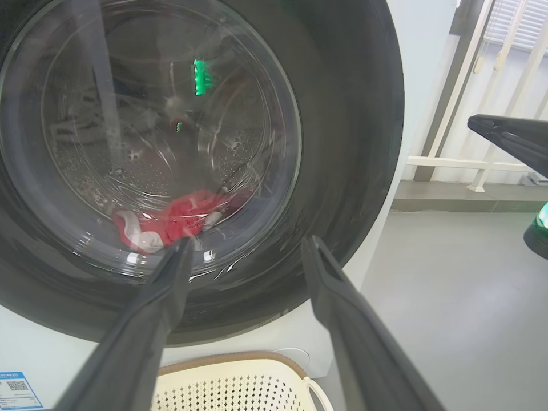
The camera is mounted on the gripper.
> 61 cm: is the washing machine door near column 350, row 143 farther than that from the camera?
No.
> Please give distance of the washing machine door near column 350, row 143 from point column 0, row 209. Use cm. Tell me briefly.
Looks like 35.8 cm.
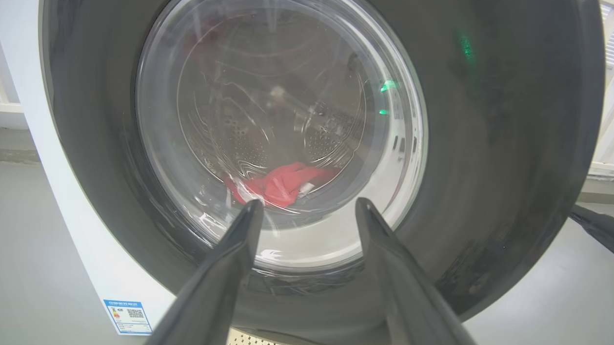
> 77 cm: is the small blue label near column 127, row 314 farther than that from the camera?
No.
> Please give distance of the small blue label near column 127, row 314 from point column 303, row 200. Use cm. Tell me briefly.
Looks like 39.8 cm.
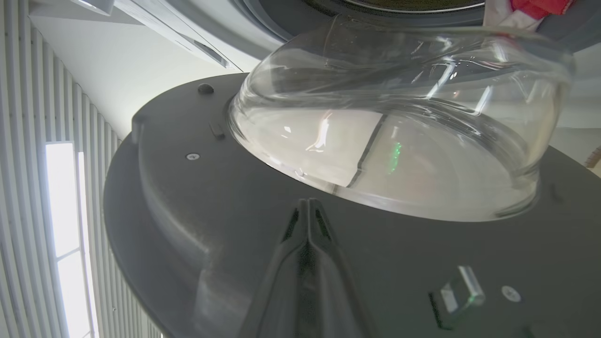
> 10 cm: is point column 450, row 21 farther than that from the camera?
Yes.
